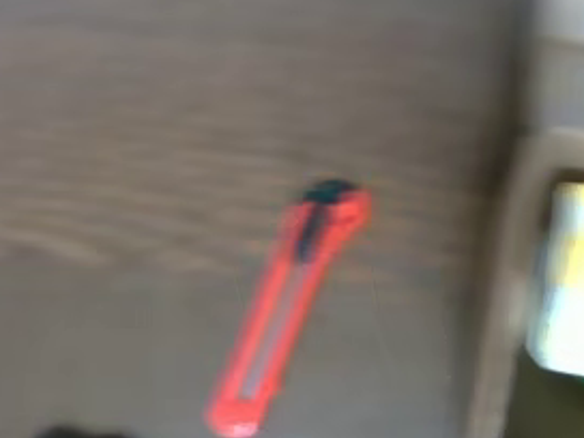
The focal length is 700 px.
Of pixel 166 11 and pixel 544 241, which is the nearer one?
pixel 544 241

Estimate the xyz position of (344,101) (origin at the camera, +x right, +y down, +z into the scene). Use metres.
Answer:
(0.032, -0.067, 0.413)

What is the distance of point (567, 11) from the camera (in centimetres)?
40.3

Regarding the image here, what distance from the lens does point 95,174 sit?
42.0cm

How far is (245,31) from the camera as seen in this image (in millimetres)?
435

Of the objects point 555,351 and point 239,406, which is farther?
point 239,406

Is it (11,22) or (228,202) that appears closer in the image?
(228,202)

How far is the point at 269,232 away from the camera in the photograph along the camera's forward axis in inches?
15.54

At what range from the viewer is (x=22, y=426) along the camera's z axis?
38.1 centimetres

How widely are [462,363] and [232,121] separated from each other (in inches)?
7.51

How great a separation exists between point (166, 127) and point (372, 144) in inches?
4.73

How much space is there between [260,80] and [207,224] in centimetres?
9.2

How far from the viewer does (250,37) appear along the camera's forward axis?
1.422 feet

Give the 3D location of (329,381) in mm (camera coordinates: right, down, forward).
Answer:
(21, 86, 365)

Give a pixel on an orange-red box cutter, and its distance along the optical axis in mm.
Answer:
[288, 312], 379 mm

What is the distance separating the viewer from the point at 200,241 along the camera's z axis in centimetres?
39.9

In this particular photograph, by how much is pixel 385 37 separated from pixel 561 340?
23.0 cm

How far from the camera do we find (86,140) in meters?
0.43
